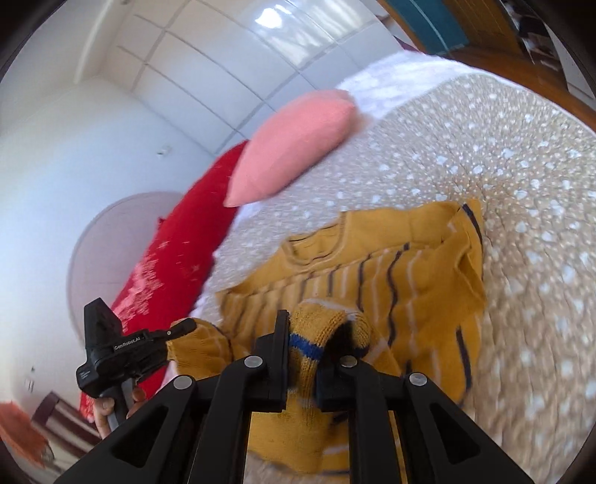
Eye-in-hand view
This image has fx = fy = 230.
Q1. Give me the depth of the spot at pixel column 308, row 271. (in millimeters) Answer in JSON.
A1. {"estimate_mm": 302}

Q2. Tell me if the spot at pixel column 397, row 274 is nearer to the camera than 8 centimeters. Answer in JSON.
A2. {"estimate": false}

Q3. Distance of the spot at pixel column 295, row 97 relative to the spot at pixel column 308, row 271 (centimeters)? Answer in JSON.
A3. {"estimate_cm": 196.6}

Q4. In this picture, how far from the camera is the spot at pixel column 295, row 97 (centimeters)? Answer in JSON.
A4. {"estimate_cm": 167.1}

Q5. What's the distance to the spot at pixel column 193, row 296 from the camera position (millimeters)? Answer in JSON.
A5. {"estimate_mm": 629}

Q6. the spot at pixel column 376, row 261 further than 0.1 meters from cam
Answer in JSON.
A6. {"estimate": true}

